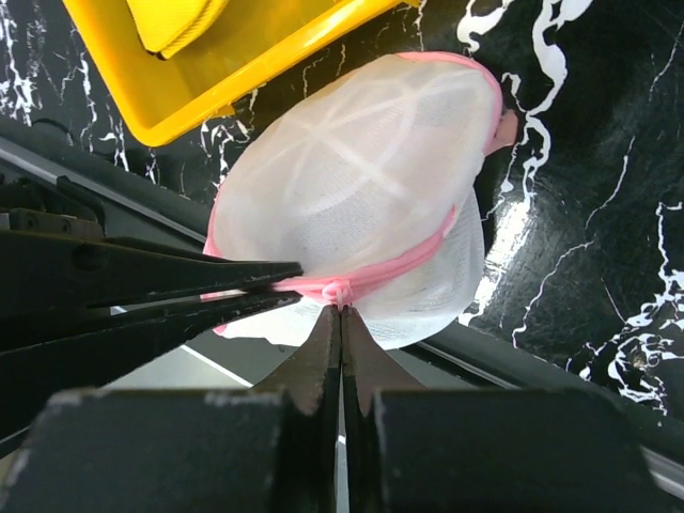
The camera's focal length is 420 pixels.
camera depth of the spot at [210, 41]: 12in
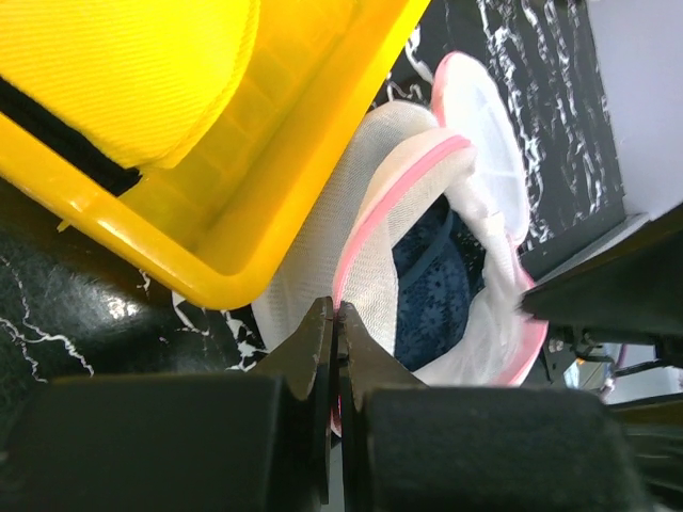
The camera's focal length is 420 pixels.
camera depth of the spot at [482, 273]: 9in
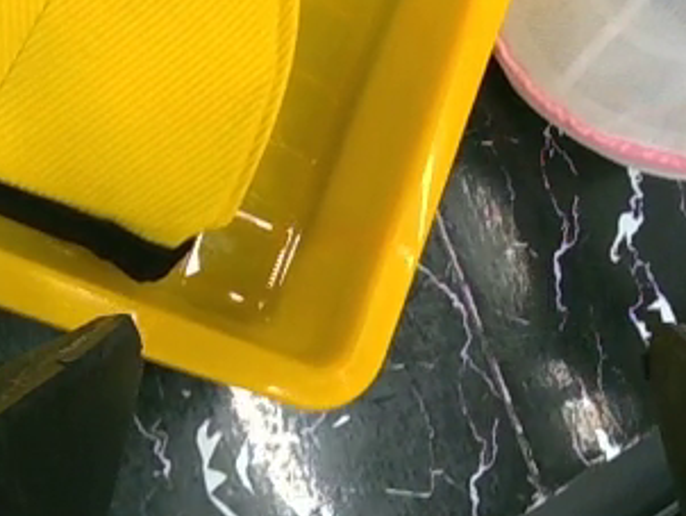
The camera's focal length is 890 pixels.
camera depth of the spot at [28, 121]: 9in
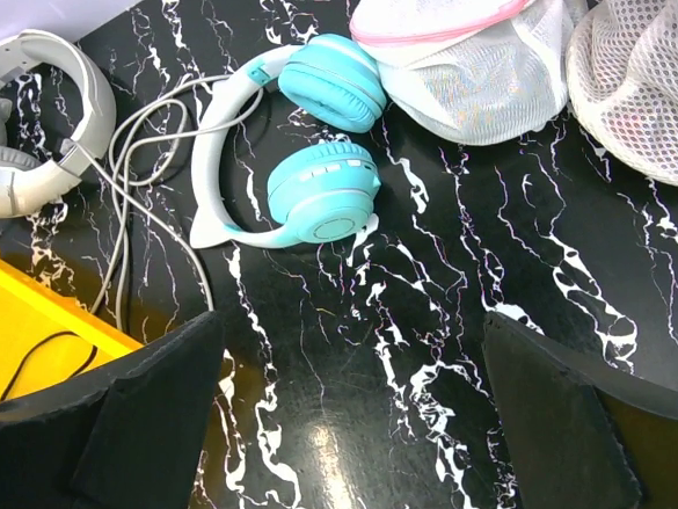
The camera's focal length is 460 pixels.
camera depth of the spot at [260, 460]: 15in
